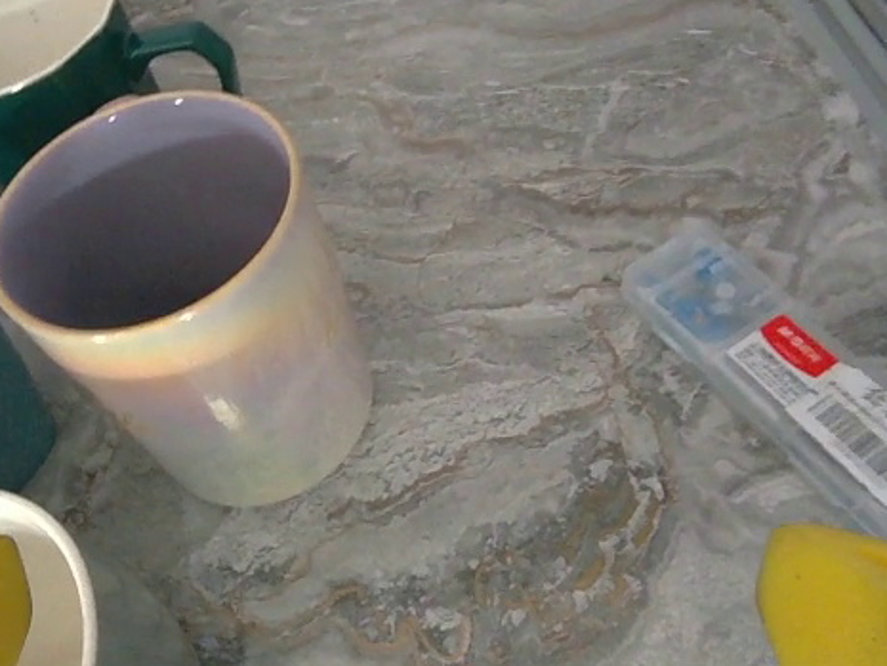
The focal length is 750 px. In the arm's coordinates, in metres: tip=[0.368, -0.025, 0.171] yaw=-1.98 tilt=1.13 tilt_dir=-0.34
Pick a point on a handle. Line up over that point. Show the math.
Handle: at (182, 37)
Where the gripper would land: below the image
Gap right in the image ≈ -0.079 m
Gap up in the image ≈ 0.207 m
Image right, in the arm's axes = (cos(yaw), sin(yaw)) = (cos(-1.98), sin(-1.98)) = (-0.398, -0.917)
Image up, in the arm's axes = (-sin(yaw), cos(yaw)) = (0.917, -0.398)
Move = gap right × image right + gap up × image up = -0.079 × (-0.398, -0.917) + 0.207 × (0.917, -0.398) = (0.221, -0.010) m
New position = tip + move = (0.368, -0.025) + (0.221, -0.010) = (0.589, -0.035) m
Length of the move = √(0.221² + (-0.010)²) = 0.221 m
Lined up before moving (within 0.02 m)? 0.221 ≥ 0.02, so no
